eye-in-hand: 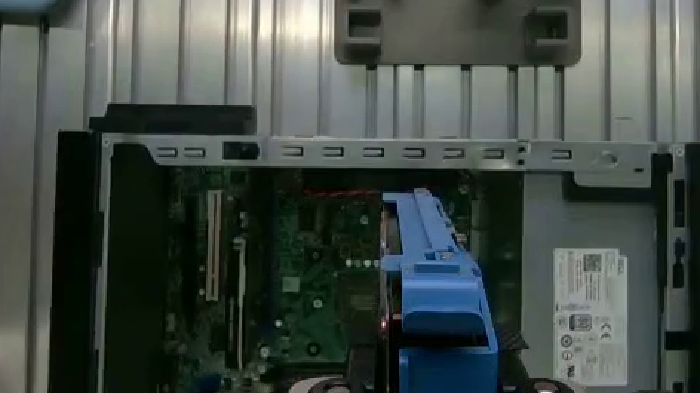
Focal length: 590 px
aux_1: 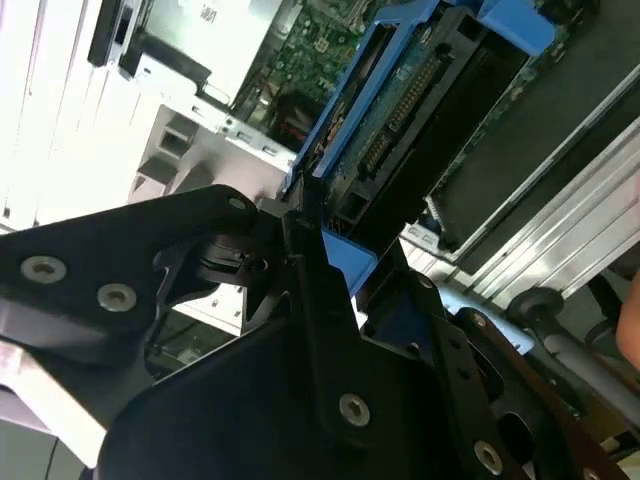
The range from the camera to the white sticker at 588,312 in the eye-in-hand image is 0.33 m.
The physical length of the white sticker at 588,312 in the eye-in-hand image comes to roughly 0.08 m.
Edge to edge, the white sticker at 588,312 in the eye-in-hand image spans 0.04 m.
